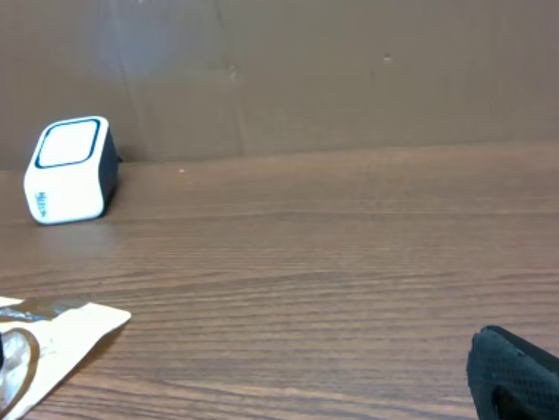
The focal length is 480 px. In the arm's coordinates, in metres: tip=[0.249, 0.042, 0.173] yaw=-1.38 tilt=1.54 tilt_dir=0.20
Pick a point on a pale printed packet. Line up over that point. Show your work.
Pale printed packet: at (50, 329)
Where the gripper would land: below the picture
Offset right in the picture ≈ -0.191 m
Offset up in the picture ≈ 0.223 m
Picture right, in the arm's axes = (cos(yaw), sin(yaw)) = (cos(-1.38), sin(-1.38)) = (0.190, -0.982)
Picture up, in the arm's axes = (-sin(yaw), cos(yaw)) = (0.982, 0.190)
Move = offset right · picture right + offset up · picture up = -0.191 · (0.190, -0.982) + 0.223 · (0.982, 0.190) = (0.183, 0.230) m
New position = tip + move = (0.249, 0.042) + (0.183, 0.230) = (0.432, 0.272) m
Distance to move = √(0.183² + 0.230²) = 0.294 m
Lined up already (within 0.02 m)? 0.294 ≥ 0.02, so no
